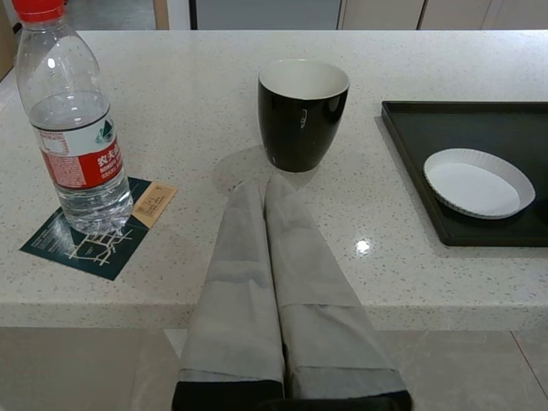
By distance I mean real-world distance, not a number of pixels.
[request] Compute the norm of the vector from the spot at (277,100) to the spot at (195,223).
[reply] 13.9 cm.
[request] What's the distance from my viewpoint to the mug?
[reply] 41.5 cm.
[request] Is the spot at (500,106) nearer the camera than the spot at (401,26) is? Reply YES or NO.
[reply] YES.
